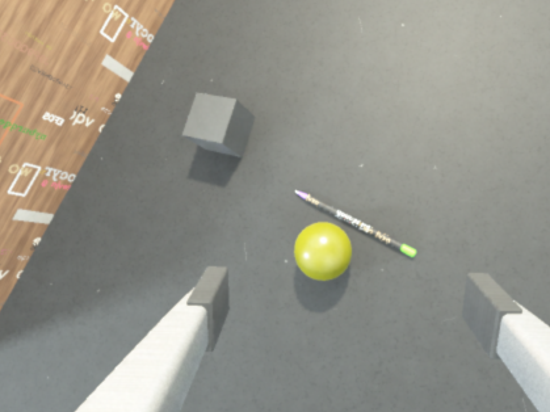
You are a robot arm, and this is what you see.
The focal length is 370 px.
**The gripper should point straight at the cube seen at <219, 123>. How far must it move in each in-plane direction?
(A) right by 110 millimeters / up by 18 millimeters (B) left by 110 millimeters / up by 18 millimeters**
B

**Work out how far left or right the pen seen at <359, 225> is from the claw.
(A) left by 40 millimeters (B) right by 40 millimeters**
B

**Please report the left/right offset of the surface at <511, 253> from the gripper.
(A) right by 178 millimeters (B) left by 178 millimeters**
A

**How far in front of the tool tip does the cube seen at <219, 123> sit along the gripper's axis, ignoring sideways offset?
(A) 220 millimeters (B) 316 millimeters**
B

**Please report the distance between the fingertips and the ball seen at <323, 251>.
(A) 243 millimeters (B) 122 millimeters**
A

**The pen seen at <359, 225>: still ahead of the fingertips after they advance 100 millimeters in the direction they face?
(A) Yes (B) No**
A

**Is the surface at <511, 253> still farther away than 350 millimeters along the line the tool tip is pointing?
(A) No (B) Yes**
A

